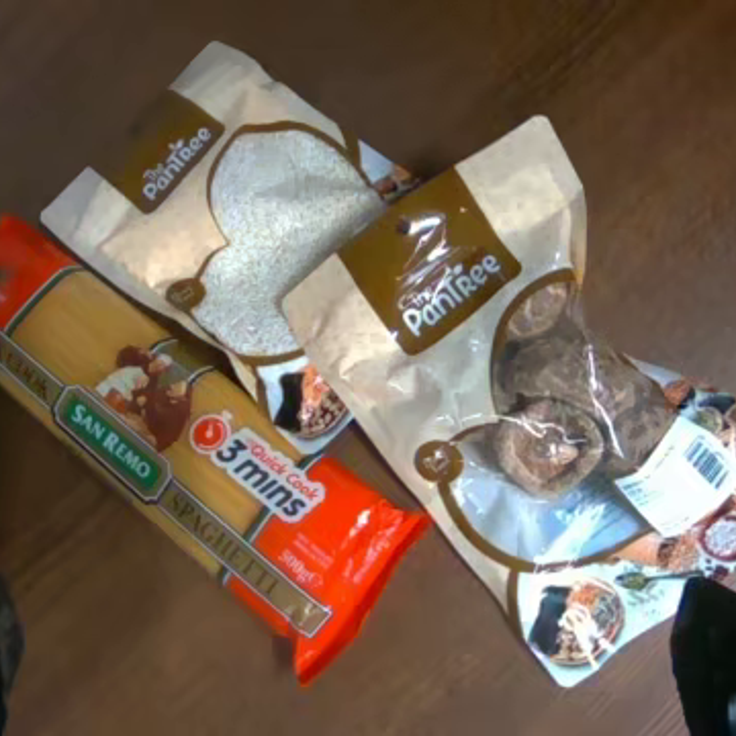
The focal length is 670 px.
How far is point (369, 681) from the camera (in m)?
0.328
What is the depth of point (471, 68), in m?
0.381
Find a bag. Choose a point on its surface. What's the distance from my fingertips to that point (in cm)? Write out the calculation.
Where the fingertips would meet: at (346, 611), depth ≈ 9.5 cm
Bag: at (246, 185), depth ≈ 37.1 cm
Ahead = object depth − fingertip depth = 37.1 − 9.5 = 27.6 cm
Right of the fingertips ≈ -5.7 cm
Down from the fingertips ≈ -13.7 cm
Total distance = √(ahead² + right² + down²) = √(27.6² + (-5.7)² + (-13.7)²) = 31.3 cm
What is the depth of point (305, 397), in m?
0.341
